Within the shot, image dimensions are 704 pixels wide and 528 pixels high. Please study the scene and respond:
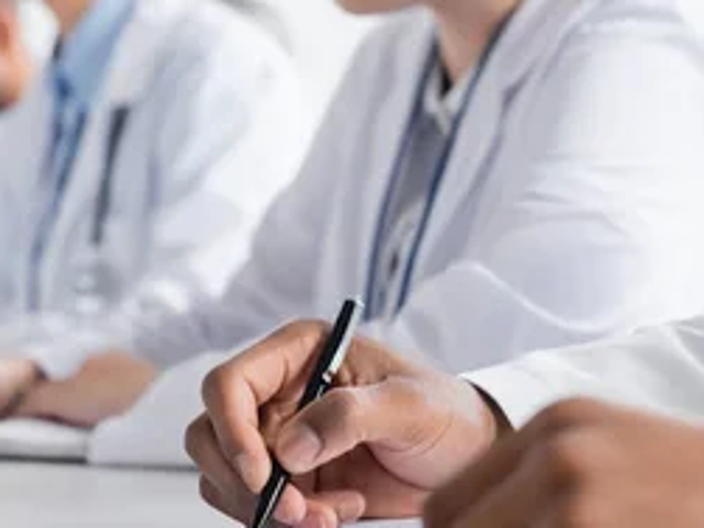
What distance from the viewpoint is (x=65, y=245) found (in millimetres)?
2860

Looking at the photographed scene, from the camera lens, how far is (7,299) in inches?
124

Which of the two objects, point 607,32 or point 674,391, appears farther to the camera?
point 607,32

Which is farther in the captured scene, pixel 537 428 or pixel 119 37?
pixel 119 37

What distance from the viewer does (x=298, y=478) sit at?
1184mm

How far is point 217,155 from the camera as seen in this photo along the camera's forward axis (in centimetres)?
270

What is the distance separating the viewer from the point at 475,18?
2.04m

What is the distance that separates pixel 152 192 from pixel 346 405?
68.6 inches

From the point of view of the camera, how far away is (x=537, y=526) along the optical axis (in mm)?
721

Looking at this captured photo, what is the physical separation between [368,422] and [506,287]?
657 mm

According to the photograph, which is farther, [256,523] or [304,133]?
[304,133]

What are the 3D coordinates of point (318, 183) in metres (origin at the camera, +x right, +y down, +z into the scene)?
(-0.04, -0.08, 2.21)

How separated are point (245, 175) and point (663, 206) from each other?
0.98 m

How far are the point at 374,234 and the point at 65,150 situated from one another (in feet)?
3.30

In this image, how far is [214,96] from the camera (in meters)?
2.71

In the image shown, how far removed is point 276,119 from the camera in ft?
9.02

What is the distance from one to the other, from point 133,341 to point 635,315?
2.21 ft

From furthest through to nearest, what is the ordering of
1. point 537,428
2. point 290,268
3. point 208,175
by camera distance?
point 208,175
point 290,268
point 537,428

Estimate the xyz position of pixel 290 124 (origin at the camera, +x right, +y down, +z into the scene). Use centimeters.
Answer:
(-8, -18, 277)

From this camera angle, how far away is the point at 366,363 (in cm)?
121

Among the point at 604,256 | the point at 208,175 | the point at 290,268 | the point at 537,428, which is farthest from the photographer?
the point at 208,175

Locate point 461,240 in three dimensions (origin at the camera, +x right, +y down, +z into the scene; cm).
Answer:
(10, -2, 197)

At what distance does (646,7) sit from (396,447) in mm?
872
